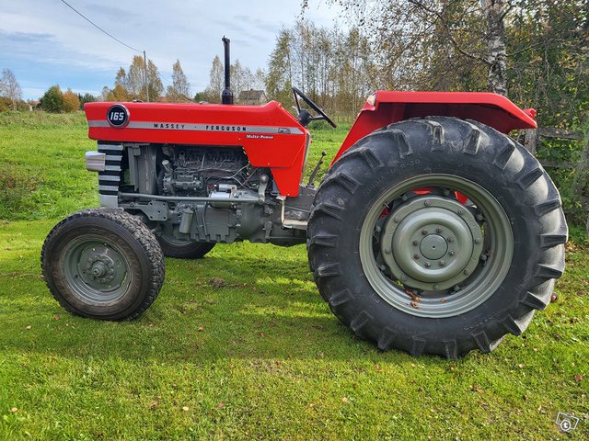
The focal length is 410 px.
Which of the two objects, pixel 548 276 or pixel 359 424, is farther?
pixel 548 276

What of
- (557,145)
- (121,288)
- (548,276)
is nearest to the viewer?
(548,276)

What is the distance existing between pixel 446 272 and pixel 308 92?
23.5 meters

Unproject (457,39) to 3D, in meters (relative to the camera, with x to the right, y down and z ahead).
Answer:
(2.31, -2.57, 5.82)

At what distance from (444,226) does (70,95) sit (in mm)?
41928

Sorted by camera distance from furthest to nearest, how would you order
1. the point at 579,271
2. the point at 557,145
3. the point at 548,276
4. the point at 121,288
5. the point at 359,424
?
1. the point at 557,145
2. the point at 579,271
3. the point at 121,288
4. the point at 548,276
5. the point at 359,424

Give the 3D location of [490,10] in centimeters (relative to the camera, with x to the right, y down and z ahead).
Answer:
(247, -265, 520)

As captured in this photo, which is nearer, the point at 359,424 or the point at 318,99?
the point at 359,424

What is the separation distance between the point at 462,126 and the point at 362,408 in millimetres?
1696

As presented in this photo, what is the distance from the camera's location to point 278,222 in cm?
334

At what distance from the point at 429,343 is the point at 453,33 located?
191 inches

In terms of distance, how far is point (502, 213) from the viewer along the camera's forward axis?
2.46 m

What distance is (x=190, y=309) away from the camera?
321cm

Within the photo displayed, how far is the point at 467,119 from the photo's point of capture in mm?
2643

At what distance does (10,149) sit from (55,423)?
10884 millimetres

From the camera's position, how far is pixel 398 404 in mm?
2158

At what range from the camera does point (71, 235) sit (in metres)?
2.81

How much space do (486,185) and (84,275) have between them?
108 inches

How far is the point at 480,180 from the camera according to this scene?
7.94 ft

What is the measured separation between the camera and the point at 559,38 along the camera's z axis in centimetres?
525

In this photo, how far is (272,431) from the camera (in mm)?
1955

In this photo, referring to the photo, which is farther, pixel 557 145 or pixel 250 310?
pixel 557 145

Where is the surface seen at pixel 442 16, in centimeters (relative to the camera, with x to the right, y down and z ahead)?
(197, -273, 550)
